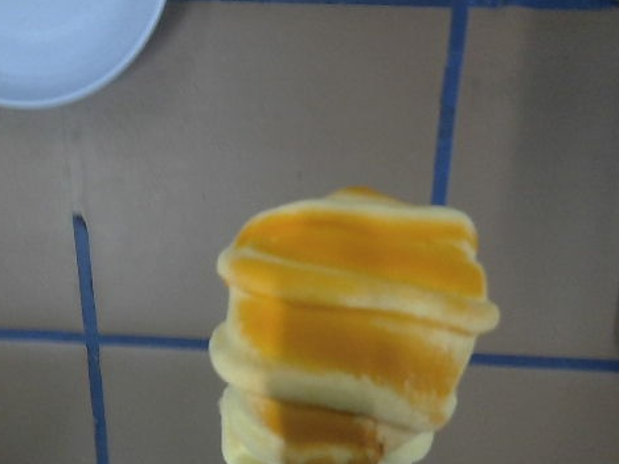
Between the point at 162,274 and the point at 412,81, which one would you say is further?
the point at 162,274

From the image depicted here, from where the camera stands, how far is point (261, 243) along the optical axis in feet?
0.51

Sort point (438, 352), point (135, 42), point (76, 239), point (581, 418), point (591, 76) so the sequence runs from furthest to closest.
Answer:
1. point (581, 418)
2. point (76, 239)
3. point (591, 76)
4. point (135, 42)
5. point (438, 352)

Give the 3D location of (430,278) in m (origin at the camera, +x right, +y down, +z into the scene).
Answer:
(0.029, 0.011, 0.149)

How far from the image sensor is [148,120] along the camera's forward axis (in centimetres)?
40.3

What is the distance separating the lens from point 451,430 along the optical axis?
0.47 meters

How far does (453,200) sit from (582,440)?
22.1 centimetres

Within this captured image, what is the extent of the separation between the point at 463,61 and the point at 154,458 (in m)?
0.38

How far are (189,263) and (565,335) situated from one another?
0.27 m

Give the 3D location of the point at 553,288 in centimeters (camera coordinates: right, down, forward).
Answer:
(17.0, 4.0, 43.0)

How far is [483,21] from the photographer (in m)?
0.38

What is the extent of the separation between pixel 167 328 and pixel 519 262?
0.840ft

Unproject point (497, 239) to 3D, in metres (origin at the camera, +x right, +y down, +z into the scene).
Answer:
(0.128, 0.006, 0.421)

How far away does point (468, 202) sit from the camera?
0.41m

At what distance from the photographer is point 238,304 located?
0.502 feet

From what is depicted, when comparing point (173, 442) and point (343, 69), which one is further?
point (173, 442)

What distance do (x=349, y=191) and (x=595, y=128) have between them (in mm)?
293

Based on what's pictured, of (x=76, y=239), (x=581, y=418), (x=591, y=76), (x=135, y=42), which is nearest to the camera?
(x=135, y=42)

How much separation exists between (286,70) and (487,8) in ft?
0.41

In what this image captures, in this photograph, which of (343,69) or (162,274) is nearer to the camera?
(343,69)

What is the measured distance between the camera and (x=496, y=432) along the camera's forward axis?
0.47 m

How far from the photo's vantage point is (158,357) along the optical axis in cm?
45.7

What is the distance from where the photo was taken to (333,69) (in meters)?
0.39
